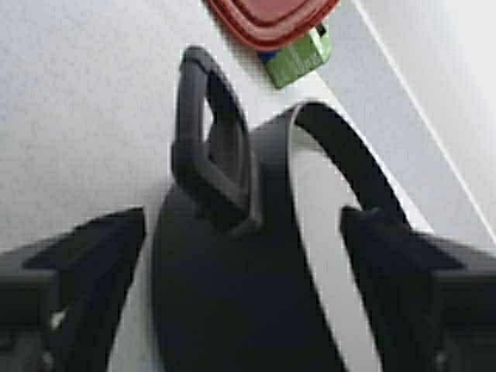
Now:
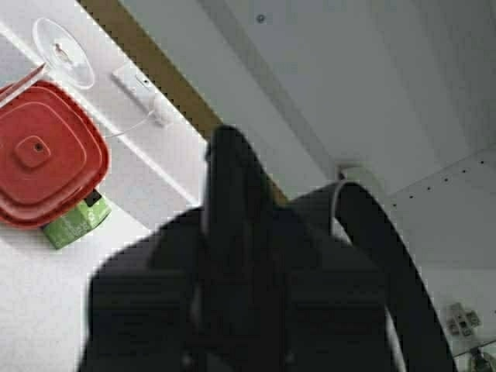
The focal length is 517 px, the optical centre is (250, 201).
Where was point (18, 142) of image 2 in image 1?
out of view
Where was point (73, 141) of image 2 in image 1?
out of view
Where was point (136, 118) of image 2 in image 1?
out of view
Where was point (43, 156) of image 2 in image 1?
out of view
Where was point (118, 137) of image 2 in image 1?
out of view
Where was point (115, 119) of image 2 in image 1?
out of view
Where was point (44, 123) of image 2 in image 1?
out of view
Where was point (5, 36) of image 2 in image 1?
out of view
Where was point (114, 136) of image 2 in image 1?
out of view
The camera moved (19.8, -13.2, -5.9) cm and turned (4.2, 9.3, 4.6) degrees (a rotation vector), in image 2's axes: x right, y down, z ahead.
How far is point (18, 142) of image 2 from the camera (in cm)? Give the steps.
Same point in image 1: out of view, so can't triangulate
Depth by eye ≈ 59.0 cm
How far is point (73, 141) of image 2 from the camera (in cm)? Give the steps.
Same point in image 1: out of view, so can't triangulate
Depth by eye ≈ 62.6 cm
